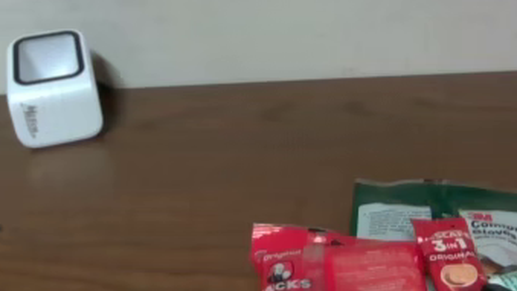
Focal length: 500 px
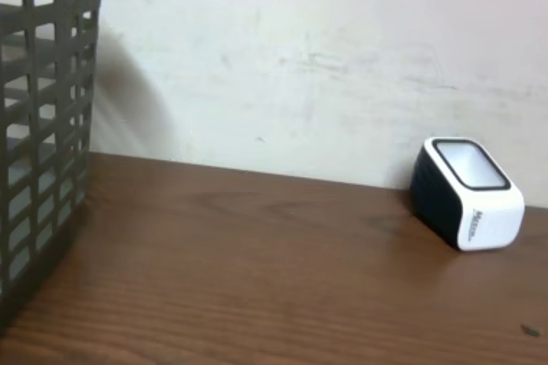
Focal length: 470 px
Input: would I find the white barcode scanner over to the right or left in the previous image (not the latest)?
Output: Left
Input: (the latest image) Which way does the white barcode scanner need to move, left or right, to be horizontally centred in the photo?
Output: Left
